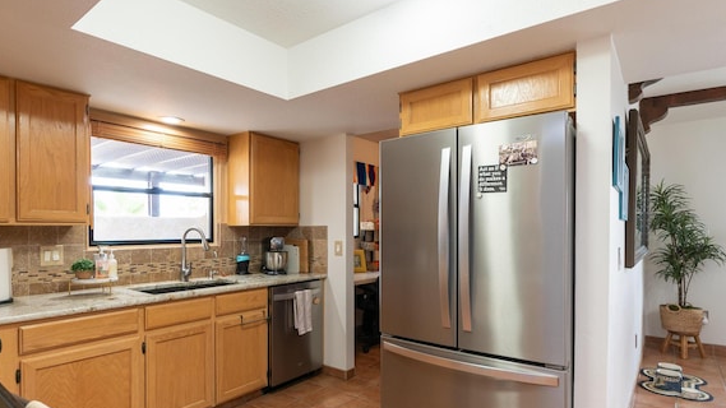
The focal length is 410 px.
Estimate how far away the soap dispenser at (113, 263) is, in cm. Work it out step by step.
Edges: (112, 249), (112, 280)
True span ≈ 19.7 cm
Span in the image = 280 − 249 = 31 px
Distance = focal length × true span / span in the image = 410 × 19.7 / 31 = 260.5 cm
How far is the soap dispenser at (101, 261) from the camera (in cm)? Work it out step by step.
Edges: (100, 247), (102, 278)
True span ≈ 19.6 cm
Span in the image = √((102 − 100)² + (278 − 247)²) = 31 px
Distance = focal length × true span / span in the image = 410 × 19.6 / 31 = 259.2 cm
